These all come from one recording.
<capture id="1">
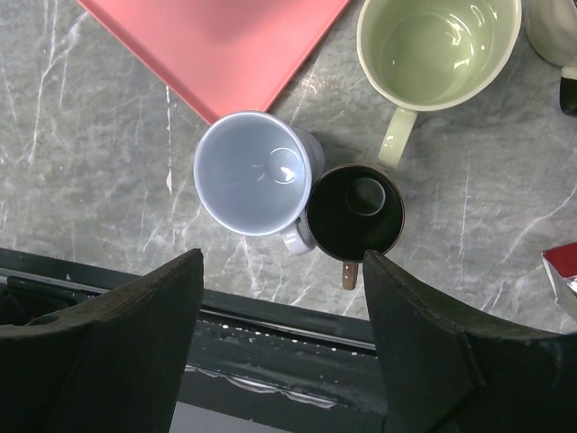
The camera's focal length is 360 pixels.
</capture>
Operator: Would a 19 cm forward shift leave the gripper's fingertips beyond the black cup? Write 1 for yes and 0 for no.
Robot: 1
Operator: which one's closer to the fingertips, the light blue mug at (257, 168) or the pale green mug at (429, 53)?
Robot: The light blue mug
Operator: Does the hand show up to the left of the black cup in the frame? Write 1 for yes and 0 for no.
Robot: 1
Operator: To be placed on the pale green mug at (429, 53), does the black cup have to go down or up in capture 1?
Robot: Up
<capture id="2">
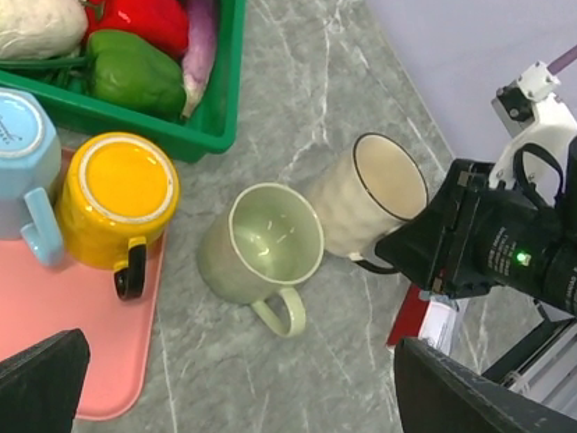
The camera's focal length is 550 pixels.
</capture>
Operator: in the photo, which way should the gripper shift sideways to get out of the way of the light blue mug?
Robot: Right
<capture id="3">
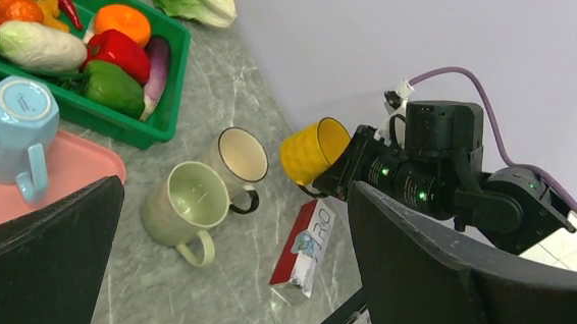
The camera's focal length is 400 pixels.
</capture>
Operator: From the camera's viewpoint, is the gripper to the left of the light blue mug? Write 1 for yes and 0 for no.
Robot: 0
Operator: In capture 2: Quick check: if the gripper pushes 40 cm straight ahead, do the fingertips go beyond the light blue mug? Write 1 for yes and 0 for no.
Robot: 1
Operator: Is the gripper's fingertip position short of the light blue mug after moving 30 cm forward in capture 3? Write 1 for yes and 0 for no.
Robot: 0
